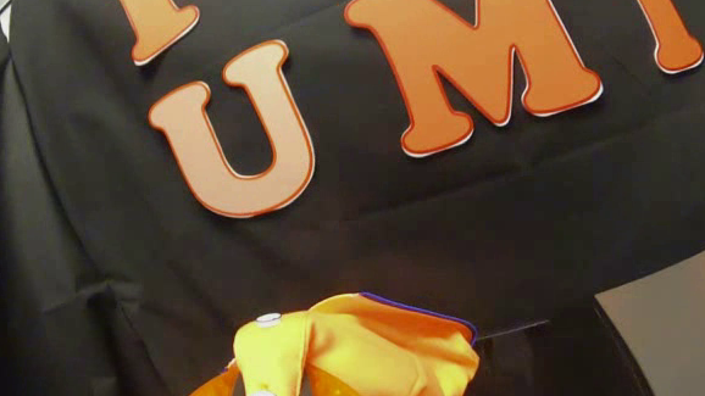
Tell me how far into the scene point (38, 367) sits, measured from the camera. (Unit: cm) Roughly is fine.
59 centimeters

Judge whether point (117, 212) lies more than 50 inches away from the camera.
no

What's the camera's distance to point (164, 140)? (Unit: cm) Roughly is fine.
82 centimeters

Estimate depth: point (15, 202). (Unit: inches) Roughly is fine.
28 inches

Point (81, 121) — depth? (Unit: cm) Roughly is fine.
84 centimeters

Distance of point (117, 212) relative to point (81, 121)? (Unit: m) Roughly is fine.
0.30 meters

